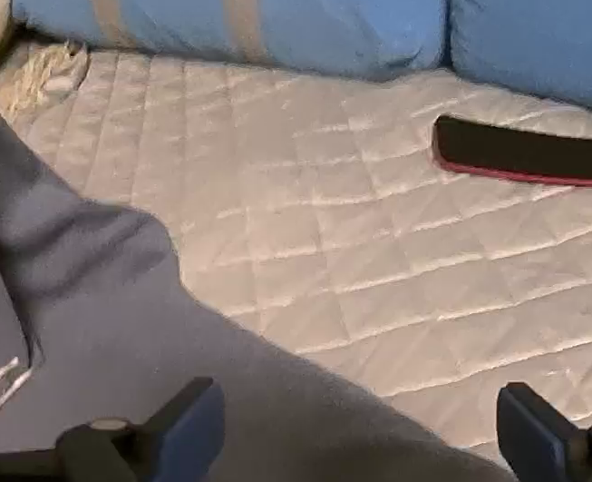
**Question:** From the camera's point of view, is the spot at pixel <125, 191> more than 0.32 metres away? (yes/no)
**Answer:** Yes

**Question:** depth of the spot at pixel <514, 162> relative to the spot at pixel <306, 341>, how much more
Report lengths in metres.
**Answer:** 0.079

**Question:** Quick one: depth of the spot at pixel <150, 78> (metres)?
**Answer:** 0.728

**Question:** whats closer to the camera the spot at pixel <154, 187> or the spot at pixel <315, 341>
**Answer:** spot at pixel <315, 341>

